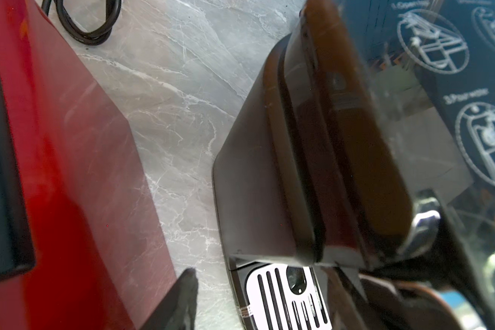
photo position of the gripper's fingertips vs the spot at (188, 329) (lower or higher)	higher
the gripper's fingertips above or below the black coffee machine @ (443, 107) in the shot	below
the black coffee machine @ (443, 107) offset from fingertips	right 5.2 cm, up 6.2 cm, forward 0.6 cm
